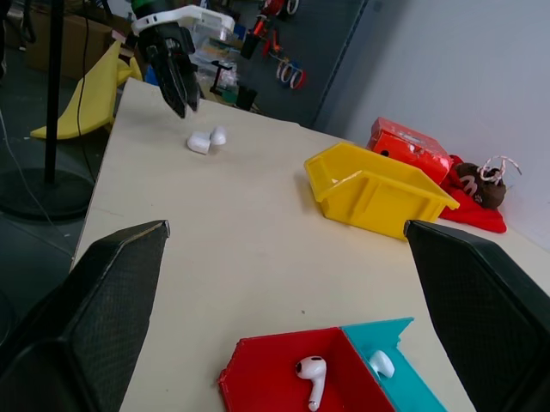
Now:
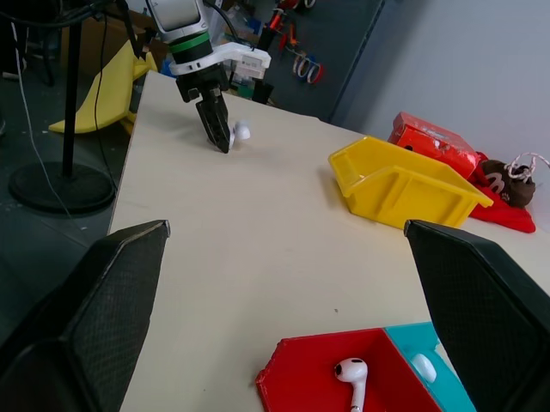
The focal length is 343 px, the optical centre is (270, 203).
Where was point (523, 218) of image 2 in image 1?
[495, 219]
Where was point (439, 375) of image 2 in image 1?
[397, 371]
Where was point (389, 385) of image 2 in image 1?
[346, 381]
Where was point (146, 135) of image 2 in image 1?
[122, 143]
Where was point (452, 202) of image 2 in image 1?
[421, 205]
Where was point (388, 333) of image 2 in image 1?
[345, 332]
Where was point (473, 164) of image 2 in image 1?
[447, 167]
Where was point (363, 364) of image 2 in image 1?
[323, 361]
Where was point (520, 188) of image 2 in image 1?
[492, 190]
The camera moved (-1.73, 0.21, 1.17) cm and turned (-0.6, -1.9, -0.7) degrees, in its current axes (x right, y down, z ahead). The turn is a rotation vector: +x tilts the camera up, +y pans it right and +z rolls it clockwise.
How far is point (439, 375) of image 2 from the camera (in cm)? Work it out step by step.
Same point in image 1: (397, 371)
Lens distortion: small
Corrected for the turn = (397, 371) rotated by (0.6, 1.9, 0.7) degrees = (407, 370)
Shift in x = 407 - 439 = -32 px
Pixels from centre = 407 - 270 = 137 px
Depth = (focal length × move right - pixels from centre × move ahead) / shift = (343 × (-1.73) - 137 × 1.17) / (-32) = (-593.39 - 160.29) / (-32) = -753.68 / (-32) = 23.6 cm
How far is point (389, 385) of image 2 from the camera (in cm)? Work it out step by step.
Same point in image 1: (346, 381)
Lens distortion: small
Corrected for the turn = (346, 381) rotated by (0.6, 1.9, 0.7) degrees = (355, 379)
Shift in x = 355 - 389 = -34 px
Pixels from centre = 355 - 270 = 85 px
Depth = (focal length × move right - pixels from centre × move ahead) / shift = (343 × (-1.73) - 85 × 1.17) / (-34) = (-593.39 - 99.45) / (-34) = -692.84 / (-34) = 20.4 cm
